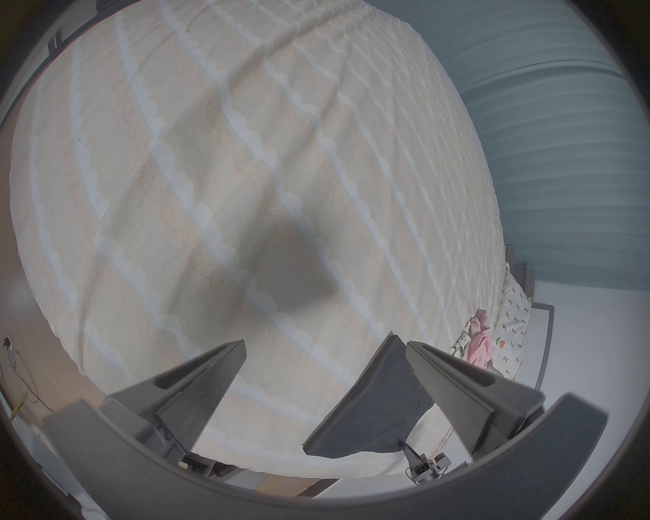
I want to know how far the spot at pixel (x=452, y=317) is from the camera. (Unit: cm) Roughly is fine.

38

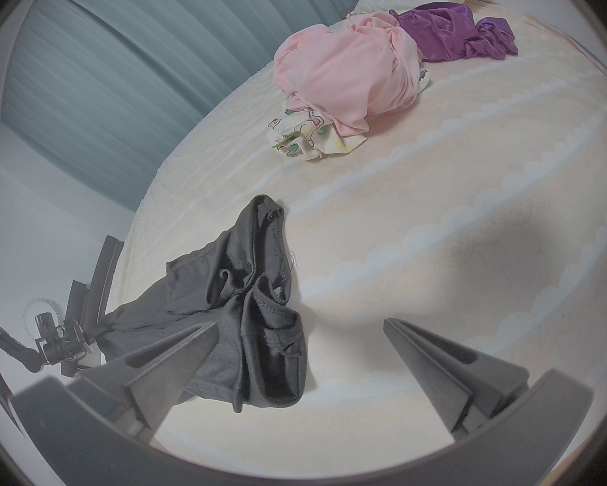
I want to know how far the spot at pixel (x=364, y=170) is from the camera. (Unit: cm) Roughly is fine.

15

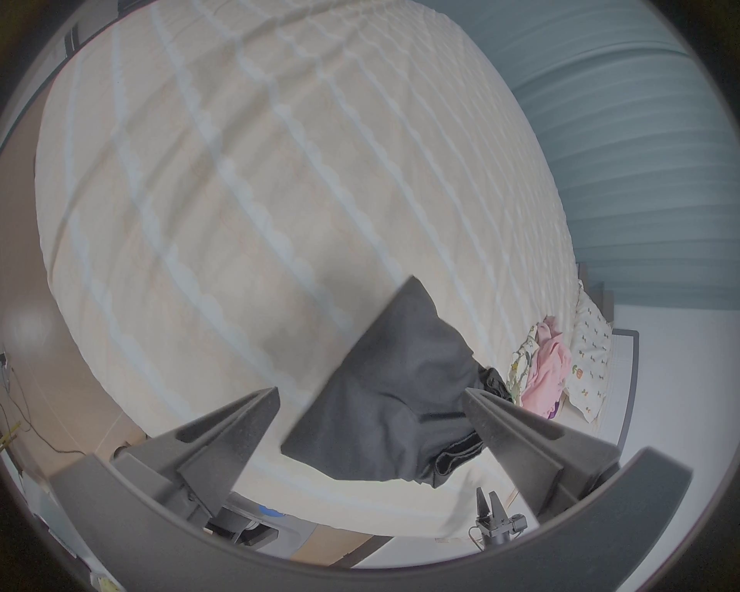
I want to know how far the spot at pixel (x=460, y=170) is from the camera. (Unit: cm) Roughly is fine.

27

